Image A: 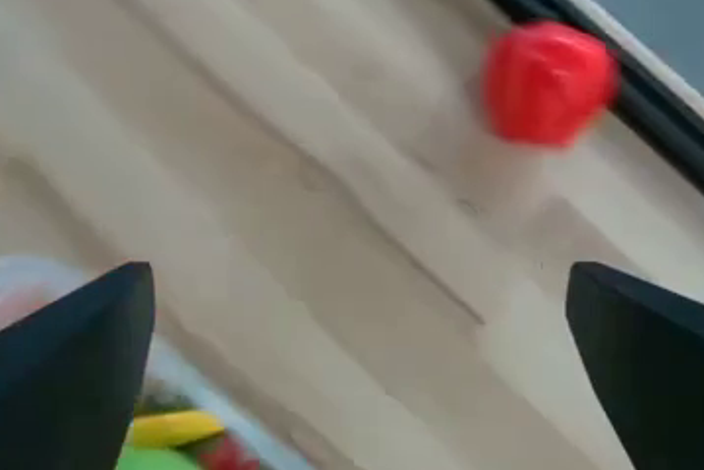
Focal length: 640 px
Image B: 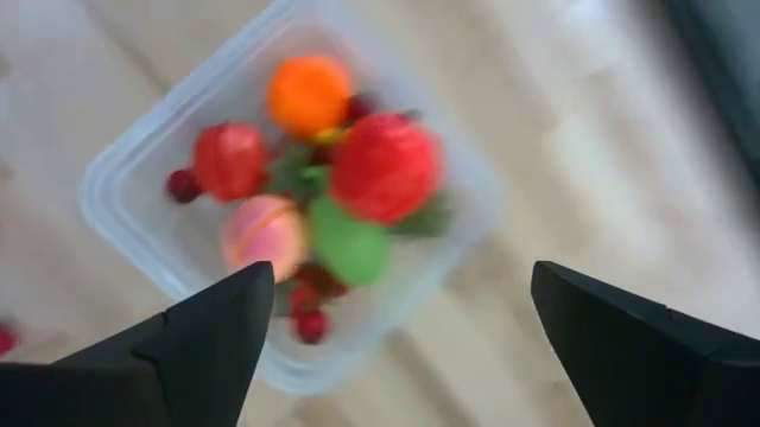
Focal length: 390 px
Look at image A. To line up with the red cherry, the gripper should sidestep right.
